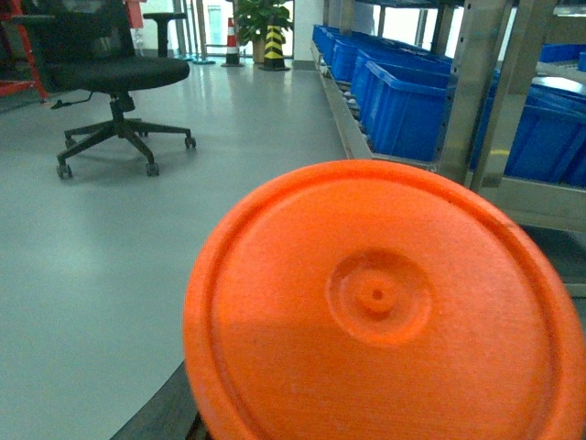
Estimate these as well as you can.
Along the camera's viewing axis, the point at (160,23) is one hundred seventy-four centimetres out.
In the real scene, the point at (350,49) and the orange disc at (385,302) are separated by one hundred seventy-two centimetres, point to point.
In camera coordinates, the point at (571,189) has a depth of eighty-four centimetres.
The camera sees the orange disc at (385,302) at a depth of seven centimetres.
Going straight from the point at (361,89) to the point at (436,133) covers fifty-three centimetres.
